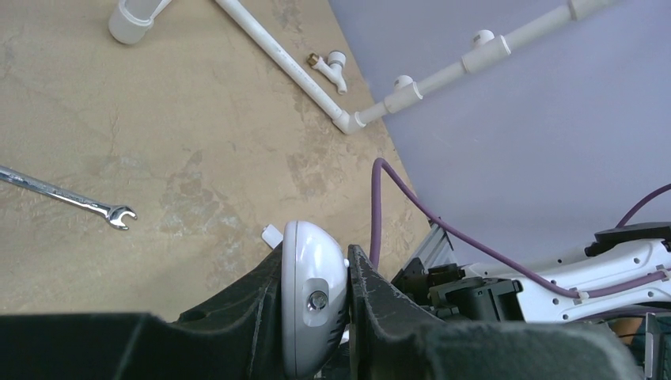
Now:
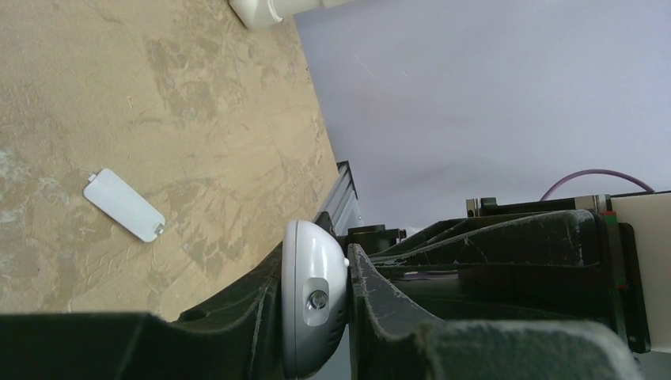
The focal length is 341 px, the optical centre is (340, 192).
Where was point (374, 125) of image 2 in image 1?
[457, 184]
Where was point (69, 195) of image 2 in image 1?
[256, 237]
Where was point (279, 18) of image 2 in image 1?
[364, 124]
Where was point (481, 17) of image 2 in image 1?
[531, 85]
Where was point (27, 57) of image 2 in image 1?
[241, 176]
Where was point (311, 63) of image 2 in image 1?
[399, 144]
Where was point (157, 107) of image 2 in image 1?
[293, 190]
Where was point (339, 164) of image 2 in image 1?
[431, 221]
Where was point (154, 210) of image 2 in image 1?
hidden
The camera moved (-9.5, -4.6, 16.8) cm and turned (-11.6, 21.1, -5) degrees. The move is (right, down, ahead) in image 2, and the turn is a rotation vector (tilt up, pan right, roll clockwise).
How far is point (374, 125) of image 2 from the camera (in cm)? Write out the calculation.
Same point in image 1: (457, 184)
Lens distortion: small
Corrected for the turn = (457, 184) rotated by (11.6, -21.1, 5) degrees = (331, 120)
Shift in x = 331 - 374 = -43 px
Pixels from centre = 331 - 340 = -9 px
Depth = (focal length * move right - pixels from centre * move ahead) / shift = (341 * (-9.5) - (-9) * 16.8) / (-43) = (-3239.5 - (-151.2)) / (-43) = -3088.3 / (-43) = 71.8 cm
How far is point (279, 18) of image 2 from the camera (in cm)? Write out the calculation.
Same point in image 1: (364, 124)
Lens distortion: small
Corrected for the turn = (364, 124) rotated by (11.6, -21.1, 5) degrees = (242, 40)
Shift in x = 242 - 279 = -37 px
Pixels from centre = 242 - 340 = -98 px
Depth = (focal length * move right - pixels from centre * move ahead) / shift = (341 * (-9.5) - (-98) * 16.8) / (-37) = (-3239.5 - (-1646.4)) / (-37) = -1593.1 / (-37) = 43.1 cm
